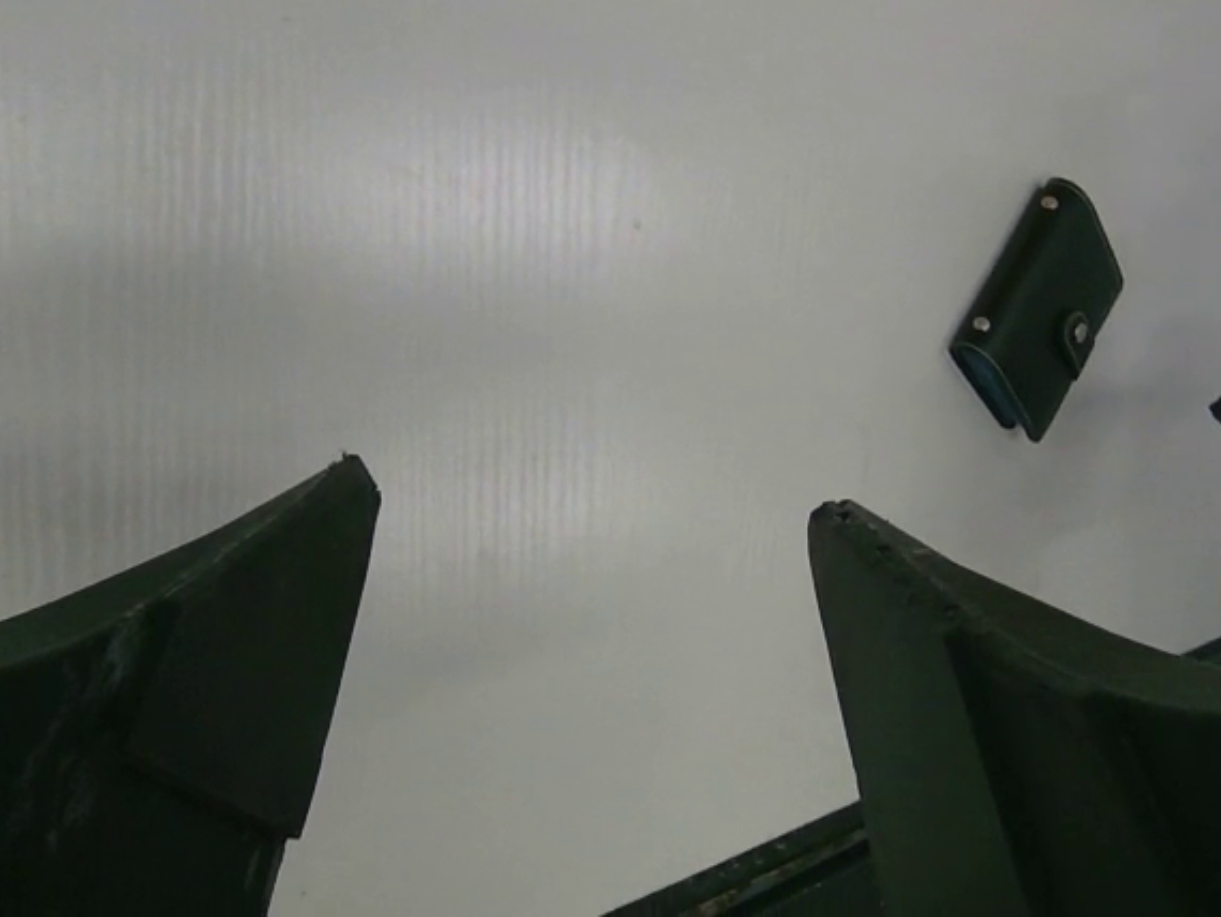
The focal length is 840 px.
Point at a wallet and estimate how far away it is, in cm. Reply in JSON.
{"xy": [1027, 337], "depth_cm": 38.7}
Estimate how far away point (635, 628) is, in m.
0.30
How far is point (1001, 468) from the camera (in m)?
0.42
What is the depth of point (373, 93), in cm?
22.5
